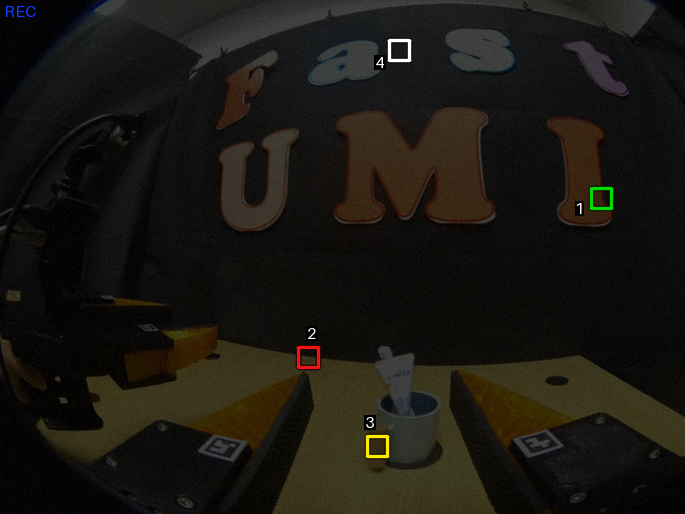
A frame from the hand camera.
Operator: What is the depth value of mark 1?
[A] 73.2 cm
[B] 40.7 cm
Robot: B
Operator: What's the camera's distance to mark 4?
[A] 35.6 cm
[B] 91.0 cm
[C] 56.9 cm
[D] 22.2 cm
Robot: C
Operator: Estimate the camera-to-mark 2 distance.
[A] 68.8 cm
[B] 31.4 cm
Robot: A
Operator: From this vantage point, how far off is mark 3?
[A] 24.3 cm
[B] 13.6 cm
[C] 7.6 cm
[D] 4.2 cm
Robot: A
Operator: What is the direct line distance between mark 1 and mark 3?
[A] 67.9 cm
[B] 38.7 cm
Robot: A
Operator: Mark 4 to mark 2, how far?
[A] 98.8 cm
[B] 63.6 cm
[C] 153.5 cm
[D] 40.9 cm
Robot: A
